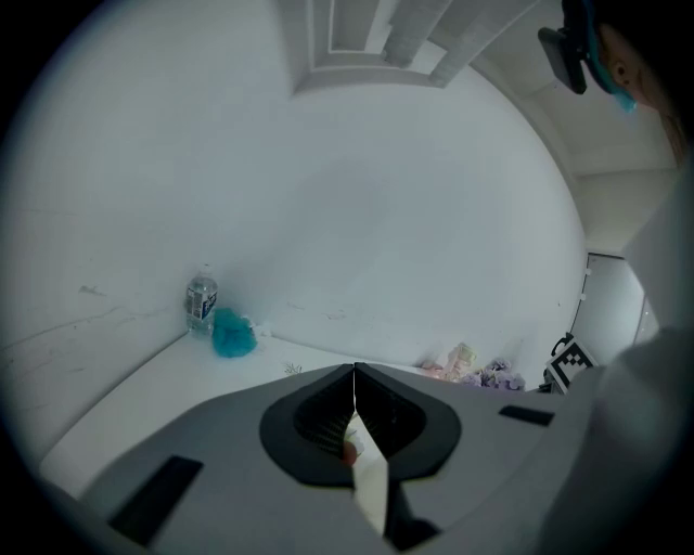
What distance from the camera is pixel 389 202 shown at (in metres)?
0.487

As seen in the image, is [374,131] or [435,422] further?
[374,131]

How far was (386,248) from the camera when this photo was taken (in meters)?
0.512

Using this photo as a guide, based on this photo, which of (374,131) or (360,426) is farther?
(374,131)

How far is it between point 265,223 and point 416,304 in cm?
57.0

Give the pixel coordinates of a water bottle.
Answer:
(201,302)

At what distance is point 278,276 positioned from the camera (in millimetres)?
479

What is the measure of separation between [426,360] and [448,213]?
59.8 cm

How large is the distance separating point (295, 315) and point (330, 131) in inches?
24.10

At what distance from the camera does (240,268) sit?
455 millimetres

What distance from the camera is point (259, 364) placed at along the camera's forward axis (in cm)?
36.3

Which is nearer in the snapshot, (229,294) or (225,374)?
(225,374)

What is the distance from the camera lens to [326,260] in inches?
19.37

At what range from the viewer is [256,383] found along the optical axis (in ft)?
1.000

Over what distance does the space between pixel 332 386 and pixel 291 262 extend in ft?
1.464

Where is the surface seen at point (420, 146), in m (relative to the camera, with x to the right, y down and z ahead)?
(0.252, -0.479, 0.464)

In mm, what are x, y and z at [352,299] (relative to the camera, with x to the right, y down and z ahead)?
(10, 63, 526)

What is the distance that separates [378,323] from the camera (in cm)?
55.5
